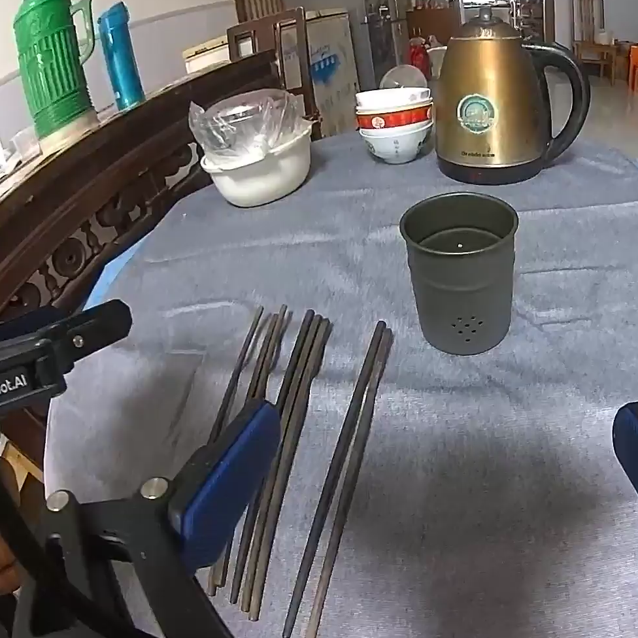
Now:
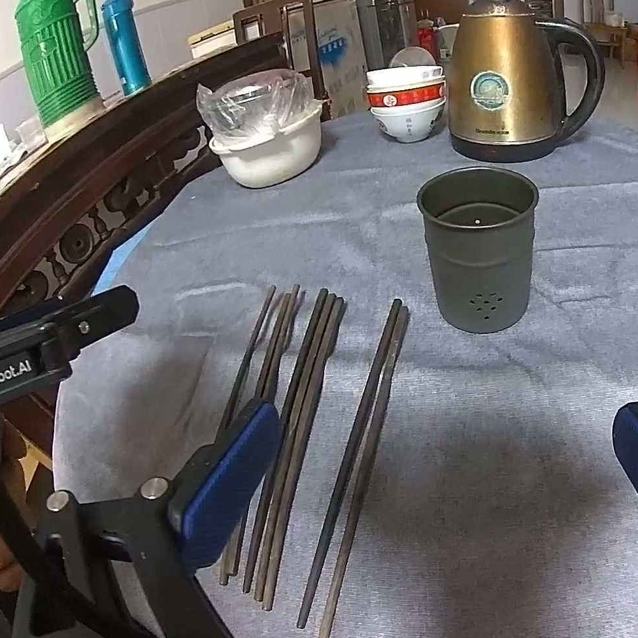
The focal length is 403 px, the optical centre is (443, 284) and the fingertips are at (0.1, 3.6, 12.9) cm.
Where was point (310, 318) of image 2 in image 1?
[297, 339]
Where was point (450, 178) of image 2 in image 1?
[432, 204]
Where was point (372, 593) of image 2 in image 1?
[356, 605]
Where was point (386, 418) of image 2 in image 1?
[369, 437]
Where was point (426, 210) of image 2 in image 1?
[408, 236]
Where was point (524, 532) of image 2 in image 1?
[503, 548]
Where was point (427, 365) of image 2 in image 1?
[410, 386]
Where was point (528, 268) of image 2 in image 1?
[509, 292]
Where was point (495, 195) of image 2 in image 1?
[476, 220]
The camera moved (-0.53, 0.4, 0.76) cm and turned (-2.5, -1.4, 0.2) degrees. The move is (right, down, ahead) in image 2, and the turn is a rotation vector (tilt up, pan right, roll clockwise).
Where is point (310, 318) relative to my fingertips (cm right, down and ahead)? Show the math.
Match in image 1: (297, 339)
Lens distortion: small
Without the rotation = (297, 339) rotated by (2.5, 1.4, -0.2) degrees = (309, 321)
Shift in y = 321 - 318 = 3 px, too small to triangulate
Estimated depth: about 30.8 cm
Right of the camera: about -10.5 cm
Down from the camera: about 2.7 cm
From the fingertips = (right, down, depth) - fingertips = (-10.5, 2.7, 30.8) - (0.1, 3.6, 12.9) = (-10.6, -0.9, 17.9) cm
If I closed now, would that point be between the fingertips? no
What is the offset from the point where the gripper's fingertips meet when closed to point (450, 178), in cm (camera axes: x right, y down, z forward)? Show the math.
Match in image 1: (432, 204)
Lens distortion: small
Without the rotation = (432, 204) rotated by (2.5, 1.4, -0.2) degrees = (441, 186)
Shift in x = 441 - 450 = -9 px, too small to triangulate
Estimated depth: about 28.1 cm
Right of the camera = (x - centre x) * depth / focal length = (450 - 443) * 28.1 / 403 = 0.5 cm
Down from the camera = (y - centre y) * depth / focal length = (178 - 284) * 28.1 / 403 = -7.4 cm
From the fingertips = (right, down, depth) - fingertips = (0.5, -7.4, 28.1) - (0.1, 3.6, 12.9) = (0.4, -11.0, 15.2) cm
If I closed now, would that point be between the fingertips? no
